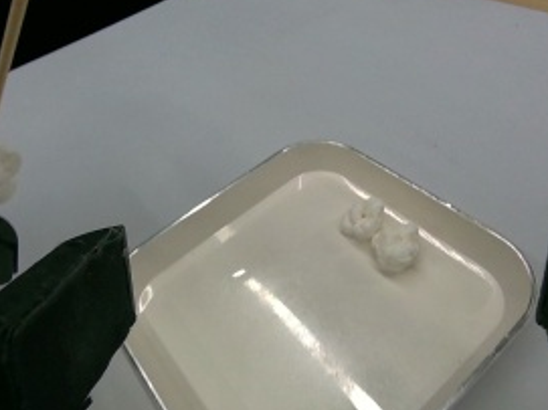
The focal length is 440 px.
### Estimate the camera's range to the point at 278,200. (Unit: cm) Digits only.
24.9

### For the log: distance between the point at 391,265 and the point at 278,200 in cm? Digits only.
8.0

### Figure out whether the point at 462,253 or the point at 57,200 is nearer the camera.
point at 462,253

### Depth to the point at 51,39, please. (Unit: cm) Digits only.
91.2

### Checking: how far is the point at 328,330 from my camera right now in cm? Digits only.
18.9

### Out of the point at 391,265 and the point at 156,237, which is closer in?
point at 391,265

